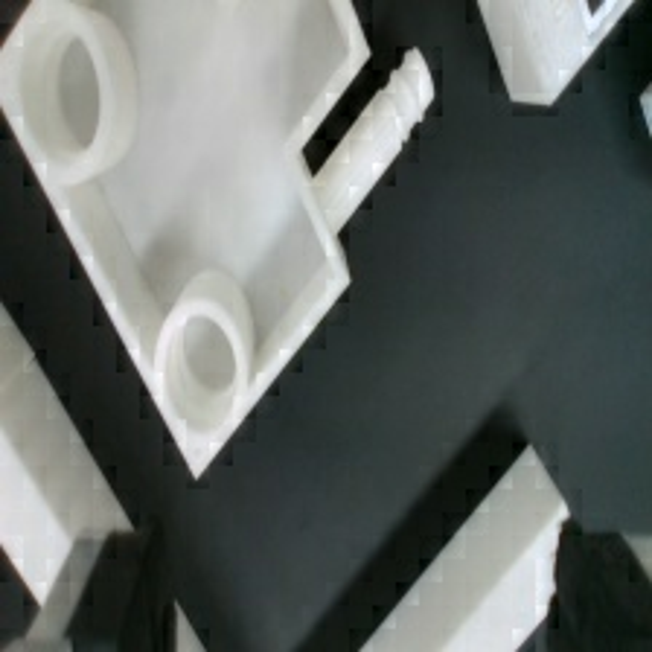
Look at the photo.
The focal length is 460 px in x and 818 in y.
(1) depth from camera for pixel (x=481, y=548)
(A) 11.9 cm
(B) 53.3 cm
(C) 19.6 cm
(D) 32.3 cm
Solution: C
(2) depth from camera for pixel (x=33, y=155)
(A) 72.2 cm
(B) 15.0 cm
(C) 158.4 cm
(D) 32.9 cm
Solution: B
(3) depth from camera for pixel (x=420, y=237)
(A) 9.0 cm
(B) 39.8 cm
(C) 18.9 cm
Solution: C
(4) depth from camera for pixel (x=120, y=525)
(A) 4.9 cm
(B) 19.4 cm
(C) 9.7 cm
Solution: B
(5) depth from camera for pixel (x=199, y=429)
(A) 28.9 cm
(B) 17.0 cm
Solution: B
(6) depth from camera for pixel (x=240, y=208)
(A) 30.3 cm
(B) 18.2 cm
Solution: B
